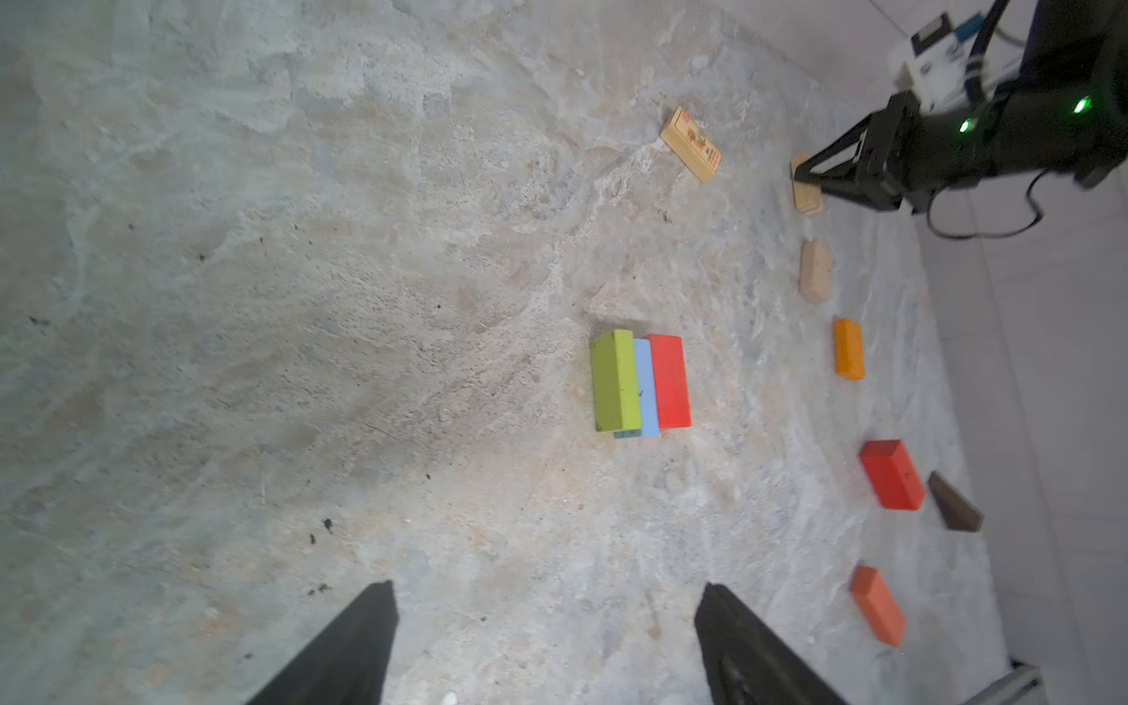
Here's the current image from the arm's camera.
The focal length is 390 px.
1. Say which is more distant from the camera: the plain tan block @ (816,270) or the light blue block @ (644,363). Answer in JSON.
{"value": "plain tan block"}
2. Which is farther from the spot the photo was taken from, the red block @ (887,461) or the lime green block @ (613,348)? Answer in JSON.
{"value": "red block"}
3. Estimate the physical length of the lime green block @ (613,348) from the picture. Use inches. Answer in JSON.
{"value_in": 2.4}
